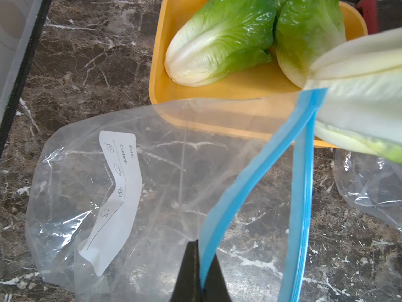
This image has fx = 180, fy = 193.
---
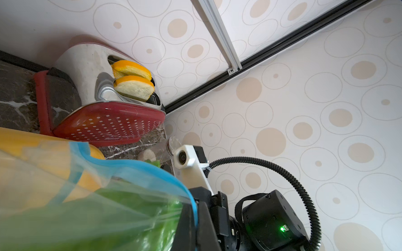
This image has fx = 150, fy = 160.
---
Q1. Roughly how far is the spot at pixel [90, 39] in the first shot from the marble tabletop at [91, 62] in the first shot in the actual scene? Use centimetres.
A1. 4.7 cm

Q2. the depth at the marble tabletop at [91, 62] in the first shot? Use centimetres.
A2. 32.5 cm

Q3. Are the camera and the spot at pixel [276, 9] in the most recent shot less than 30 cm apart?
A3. no

